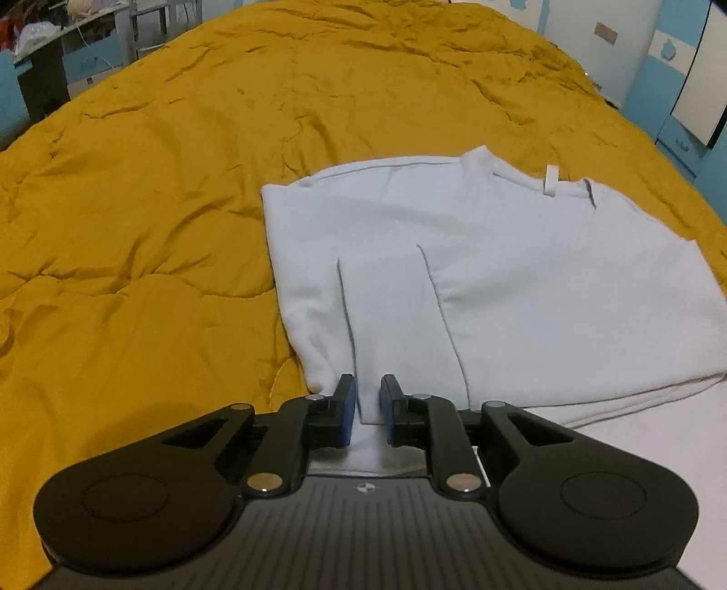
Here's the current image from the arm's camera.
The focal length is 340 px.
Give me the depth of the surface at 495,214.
259 millimeters
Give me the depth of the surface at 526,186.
309 millimeters
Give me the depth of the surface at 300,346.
165 millimeters
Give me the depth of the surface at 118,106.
347 millimeters
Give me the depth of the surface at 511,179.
309 millimeters
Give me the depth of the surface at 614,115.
745 millimeters
